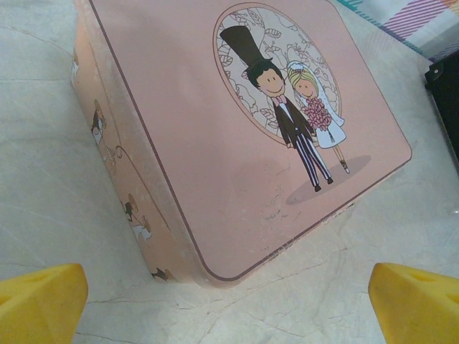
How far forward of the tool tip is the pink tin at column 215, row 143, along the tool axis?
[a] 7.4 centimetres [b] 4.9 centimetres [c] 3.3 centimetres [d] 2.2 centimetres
a
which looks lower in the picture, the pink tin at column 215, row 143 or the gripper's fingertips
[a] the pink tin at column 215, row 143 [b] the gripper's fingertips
b
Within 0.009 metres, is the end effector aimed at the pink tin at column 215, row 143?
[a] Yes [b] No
b
